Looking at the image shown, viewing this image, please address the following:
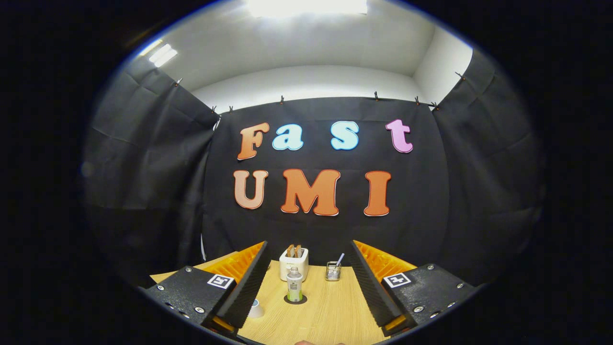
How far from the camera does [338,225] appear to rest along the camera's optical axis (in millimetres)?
861

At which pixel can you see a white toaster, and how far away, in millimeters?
[293, 263], 606 millimeters

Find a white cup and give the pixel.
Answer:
(255,309)

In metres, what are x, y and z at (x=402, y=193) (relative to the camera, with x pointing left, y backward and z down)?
(-0.549, -0.832, 0.105)

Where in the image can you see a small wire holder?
(333, 271)

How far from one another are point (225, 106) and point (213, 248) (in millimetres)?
1910

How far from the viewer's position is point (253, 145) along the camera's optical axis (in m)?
1.125

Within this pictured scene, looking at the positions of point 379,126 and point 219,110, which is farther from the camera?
point 219,110

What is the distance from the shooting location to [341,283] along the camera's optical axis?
0.566m

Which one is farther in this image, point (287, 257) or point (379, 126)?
point (379, 126)

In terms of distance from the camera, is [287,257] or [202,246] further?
[202,246]

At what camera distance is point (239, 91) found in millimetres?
1708

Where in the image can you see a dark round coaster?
[303, 299]

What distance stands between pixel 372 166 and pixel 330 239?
56.1 cm

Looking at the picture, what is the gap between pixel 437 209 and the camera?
75.0cm

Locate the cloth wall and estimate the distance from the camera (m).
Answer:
(315, 230), 0.879 m

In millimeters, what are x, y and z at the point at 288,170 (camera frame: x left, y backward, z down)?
(144, -998, -61)

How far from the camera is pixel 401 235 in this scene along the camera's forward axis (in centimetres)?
77.2

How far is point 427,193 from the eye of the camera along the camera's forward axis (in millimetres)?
794

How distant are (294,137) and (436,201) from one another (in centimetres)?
109.3

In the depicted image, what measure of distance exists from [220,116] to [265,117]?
62.8 centimetres

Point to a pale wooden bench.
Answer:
(331, 311)

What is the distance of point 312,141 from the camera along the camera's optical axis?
1027 mm
